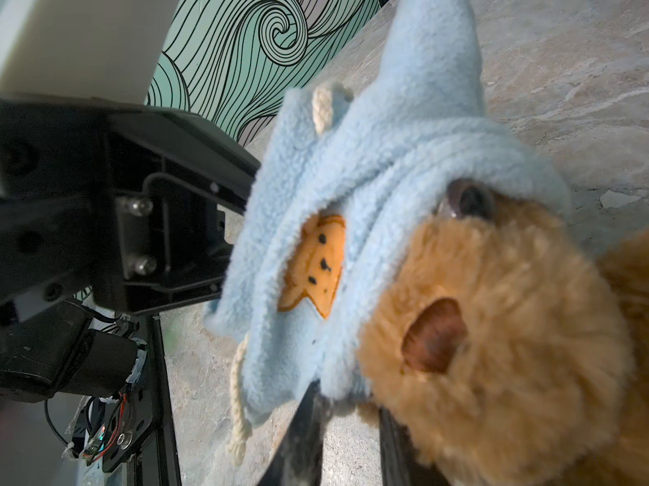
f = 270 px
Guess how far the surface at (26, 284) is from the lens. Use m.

Looks like 0.08 m.

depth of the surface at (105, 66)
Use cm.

Estimated at 10 cm.

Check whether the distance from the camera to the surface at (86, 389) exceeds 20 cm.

Yes.

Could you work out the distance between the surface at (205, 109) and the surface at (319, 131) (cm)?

It comes to 58 cm.

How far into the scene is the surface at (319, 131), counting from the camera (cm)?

It's 9 cm away.

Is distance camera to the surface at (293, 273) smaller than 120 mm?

Yes.

